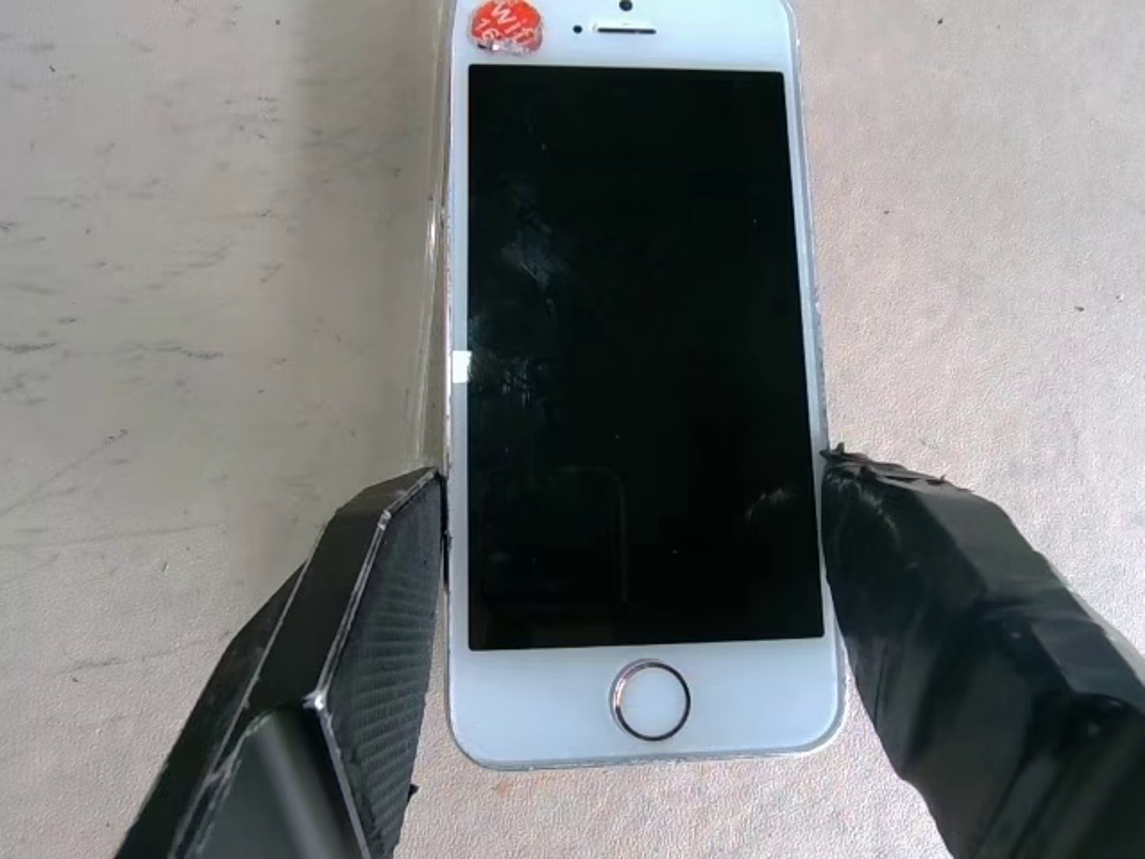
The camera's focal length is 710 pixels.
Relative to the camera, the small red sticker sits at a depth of 10.8 cm.
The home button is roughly 1.0 cm across.
